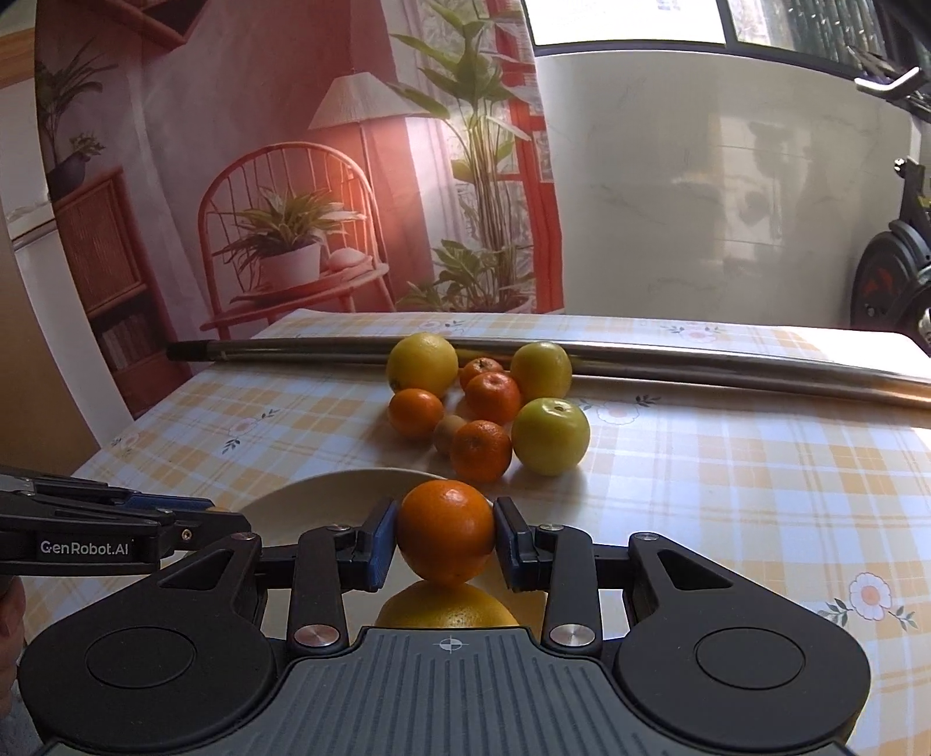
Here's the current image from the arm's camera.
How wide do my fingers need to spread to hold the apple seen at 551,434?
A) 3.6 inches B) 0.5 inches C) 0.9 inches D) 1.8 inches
D

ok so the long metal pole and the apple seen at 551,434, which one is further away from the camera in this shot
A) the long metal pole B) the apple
A

